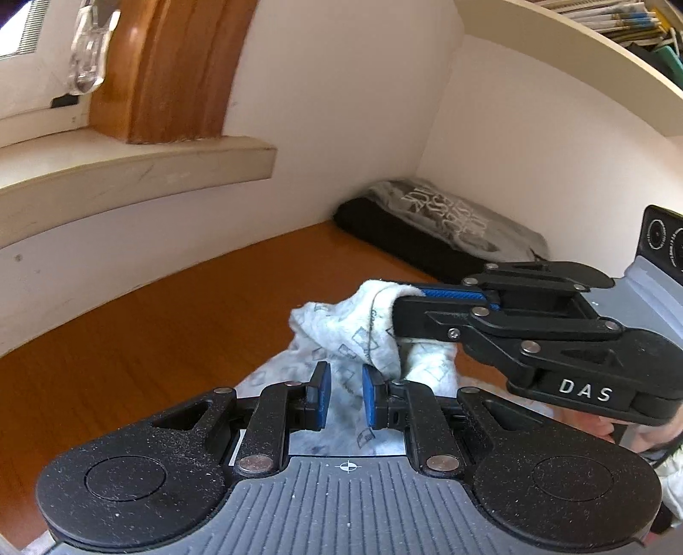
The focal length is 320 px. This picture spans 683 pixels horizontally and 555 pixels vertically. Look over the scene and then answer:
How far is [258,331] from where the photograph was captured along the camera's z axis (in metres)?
0.22

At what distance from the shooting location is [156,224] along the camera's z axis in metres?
0.20

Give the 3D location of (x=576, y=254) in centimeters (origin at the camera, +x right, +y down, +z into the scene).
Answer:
(52.4, -7.9, 58.7)

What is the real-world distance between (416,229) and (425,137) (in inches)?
12.69

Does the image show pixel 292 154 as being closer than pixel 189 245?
No

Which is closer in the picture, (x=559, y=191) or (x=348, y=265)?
(x=348, y=265)

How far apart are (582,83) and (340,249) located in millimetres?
667

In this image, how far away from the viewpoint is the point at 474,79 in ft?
1.82

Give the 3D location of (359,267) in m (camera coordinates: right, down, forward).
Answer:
(0.014, -0.023, 0.353)

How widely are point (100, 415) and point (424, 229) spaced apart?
43.7cm

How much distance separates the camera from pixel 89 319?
0.17 metres

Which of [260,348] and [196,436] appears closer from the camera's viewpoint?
[196,436]

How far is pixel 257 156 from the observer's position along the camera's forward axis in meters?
0.21

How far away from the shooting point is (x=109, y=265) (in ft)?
0.58

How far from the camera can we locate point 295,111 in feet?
0.86

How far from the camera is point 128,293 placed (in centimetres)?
20.3

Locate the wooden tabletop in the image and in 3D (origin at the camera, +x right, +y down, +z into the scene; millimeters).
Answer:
[149, 332], at (-133, 30, 184)

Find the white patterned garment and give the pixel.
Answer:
(342, 341)

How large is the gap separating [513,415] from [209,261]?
26.8 cm
